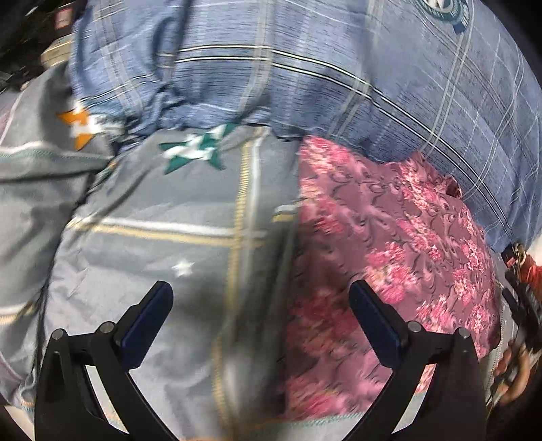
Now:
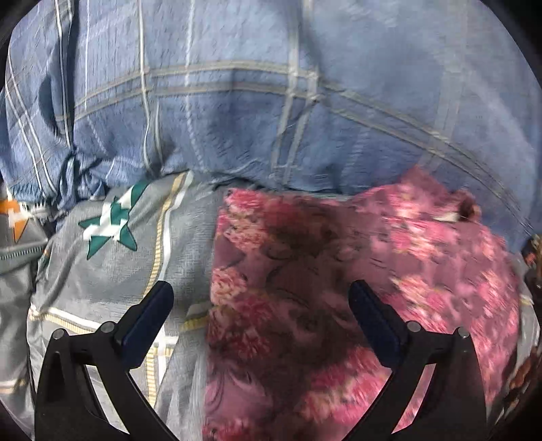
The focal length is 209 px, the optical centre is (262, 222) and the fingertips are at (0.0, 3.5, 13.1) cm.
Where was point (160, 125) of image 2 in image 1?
[268, 84]
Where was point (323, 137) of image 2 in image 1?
[365, 120]
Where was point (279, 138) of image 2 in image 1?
[340, 115]
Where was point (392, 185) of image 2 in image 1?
[402, 161]
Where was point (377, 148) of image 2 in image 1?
[395, 134]
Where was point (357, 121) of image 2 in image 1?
[387, 115]
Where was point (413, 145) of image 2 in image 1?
[418, 137]
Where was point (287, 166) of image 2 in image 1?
[337, 136]
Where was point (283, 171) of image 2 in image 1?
[334, 138]
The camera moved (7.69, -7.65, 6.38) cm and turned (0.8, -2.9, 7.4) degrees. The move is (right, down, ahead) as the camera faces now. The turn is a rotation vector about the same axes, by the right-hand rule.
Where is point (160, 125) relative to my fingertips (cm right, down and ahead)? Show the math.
In image 1: (268, 84)
Lens distortion: too large to triangulate
Depth ≈ 14.9 cm
Right of the camera ≈ -8.7 cm
Down from the camera ≈ -8.3 cm
Offset = (right, down, depth) − fingertips = (-8.7, -8.3, 14.9) − (0.0, 3.5, 13.1) = (-8.7, -11.8, 1.8) cm
If I closed now, would that point be between the fingertips? no
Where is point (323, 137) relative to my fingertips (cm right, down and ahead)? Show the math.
In image 1: (365, 120)
Lens distortion: too large to triangulate
Depth ≈ 15.4 cm
Right of the camera ≈ 4.9 cm
Down from the camera ≈ -6.9 cm
Offset = (right, down, depth) − fingertips = (4.9, -6.9, 15.4) − (0.0, 3.5, 13.1) = (4.9, -10.4, 2.3) cm
If I closed now, would that point be between the fingertips? no
